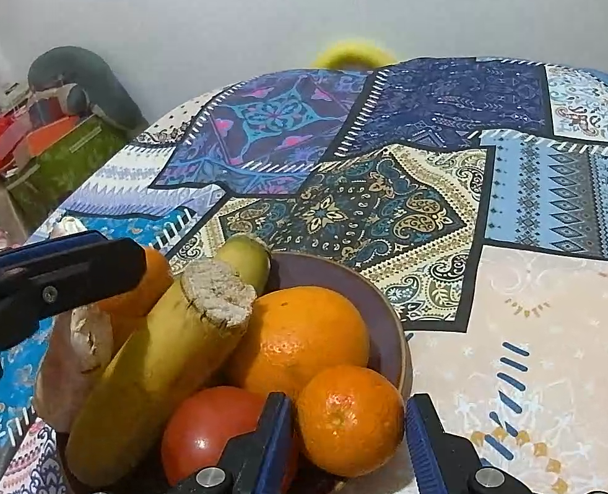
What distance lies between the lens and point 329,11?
1046mm

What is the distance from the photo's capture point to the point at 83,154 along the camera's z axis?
4.349 feet

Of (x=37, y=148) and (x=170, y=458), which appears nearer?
(x=170, y=458)

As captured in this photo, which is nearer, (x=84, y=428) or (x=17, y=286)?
(x=17, y=286)

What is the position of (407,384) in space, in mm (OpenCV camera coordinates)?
(44, 58, 152)

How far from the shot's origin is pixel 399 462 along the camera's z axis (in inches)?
5.20

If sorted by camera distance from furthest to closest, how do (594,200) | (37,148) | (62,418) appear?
1. (37,148)
2. (594,200)
3. (62,418)

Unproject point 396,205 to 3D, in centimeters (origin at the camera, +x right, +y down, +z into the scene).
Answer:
(6.6, -3.1, 26.9)

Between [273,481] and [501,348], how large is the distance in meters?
0.128

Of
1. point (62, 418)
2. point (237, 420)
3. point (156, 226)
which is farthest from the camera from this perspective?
point (156, 226)

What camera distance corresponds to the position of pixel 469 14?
2.992 ft

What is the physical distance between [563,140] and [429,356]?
24.4cm

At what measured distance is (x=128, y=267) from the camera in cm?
11.7

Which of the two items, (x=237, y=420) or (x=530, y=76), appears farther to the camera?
(x=530, y=76)

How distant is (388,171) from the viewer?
0.300m

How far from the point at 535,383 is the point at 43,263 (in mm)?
190

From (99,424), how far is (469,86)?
16.20 inches

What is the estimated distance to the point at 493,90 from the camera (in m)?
0.338

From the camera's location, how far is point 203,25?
117.4 cm

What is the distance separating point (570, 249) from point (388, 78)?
0.332 m

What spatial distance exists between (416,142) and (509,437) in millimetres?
256

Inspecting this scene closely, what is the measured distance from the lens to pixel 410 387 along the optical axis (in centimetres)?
15.6

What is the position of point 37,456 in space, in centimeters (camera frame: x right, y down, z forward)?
(-17.9, 12.3, 17.6)
